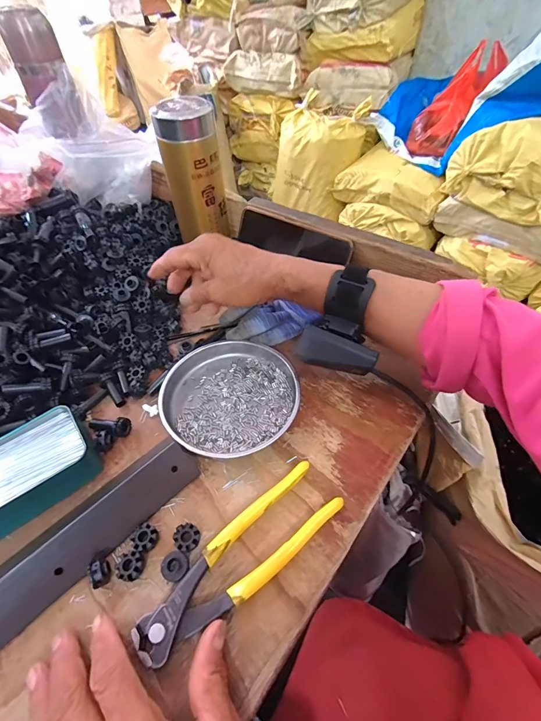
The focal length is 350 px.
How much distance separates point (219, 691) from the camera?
0.200m

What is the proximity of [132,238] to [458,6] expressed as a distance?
1.680m

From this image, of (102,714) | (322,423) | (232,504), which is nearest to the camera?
(102,714)

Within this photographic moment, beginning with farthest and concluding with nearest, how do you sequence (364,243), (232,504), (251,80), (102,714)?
(251,80) > (364,243) > (232,504) > (102,714)

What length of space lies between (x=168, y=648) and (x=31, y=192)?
54.3 cm

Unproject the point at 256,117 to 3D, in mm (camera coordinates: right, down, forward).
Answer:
(-71, -1265, 1803)

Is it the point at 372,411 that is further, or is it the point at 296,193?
the point at 296,193

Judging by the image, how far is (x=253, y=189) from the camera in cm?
211.8

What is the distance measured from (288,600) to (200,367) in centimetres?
22.5

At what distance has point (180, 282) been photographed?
0.379m

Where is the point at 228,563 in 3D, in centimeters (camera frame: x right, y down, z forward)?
(-3.1, 15.2, 25.9)

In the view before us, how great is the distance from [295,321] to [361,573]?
1.561 feet

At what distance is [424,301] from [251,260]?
14.9 cm

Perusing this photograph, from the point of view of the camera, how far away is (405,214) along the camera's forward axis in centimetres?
141.3

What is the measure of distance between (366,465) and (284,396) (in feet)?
0.324

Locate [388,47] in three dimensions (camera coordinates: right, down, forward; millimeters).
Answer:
(444, -1180, 1307)

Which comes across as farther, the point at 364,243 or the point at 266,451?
the point at 364,243

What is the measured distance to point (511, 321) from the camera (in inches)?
9.48

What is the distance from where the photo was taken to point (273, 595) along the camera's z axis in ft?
0.804

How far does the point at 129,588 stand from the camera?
9.86 inches

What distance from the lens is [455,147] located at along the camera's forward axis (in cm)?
124.3

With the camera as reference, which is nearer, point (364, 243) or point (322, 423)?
point (322, 423)

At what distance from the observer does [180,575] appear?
0.251 metres
